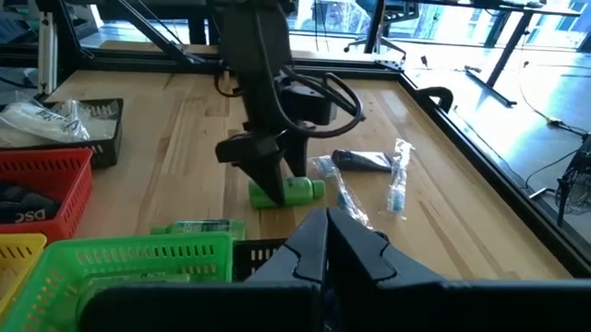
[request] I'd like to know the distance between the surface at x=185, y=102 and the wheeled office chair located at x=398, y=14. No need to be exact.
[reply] Best guess: 10ft.
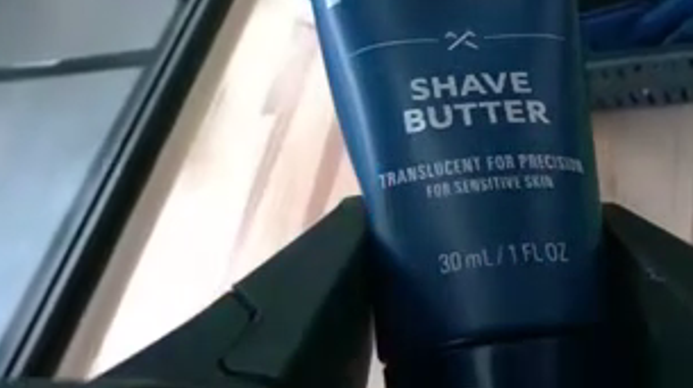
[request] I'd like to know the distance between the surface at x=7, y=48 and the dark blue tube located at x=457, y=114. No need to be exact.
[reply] Best guess: 10ft.
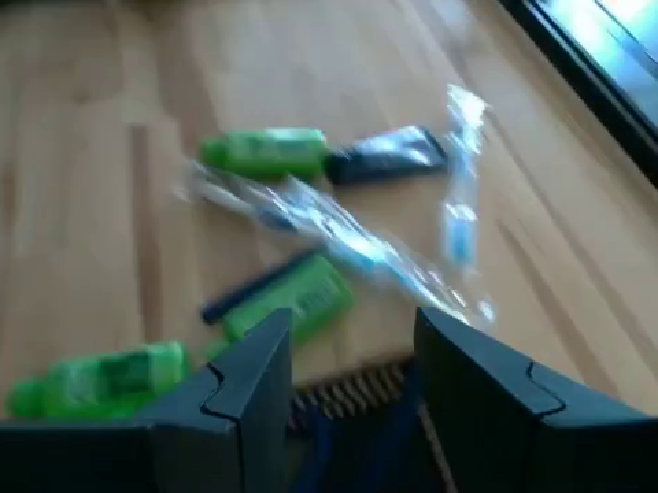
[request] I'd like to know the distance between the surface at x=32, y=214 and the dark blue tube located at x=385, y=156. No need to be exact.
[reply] Best guess: 1ft.
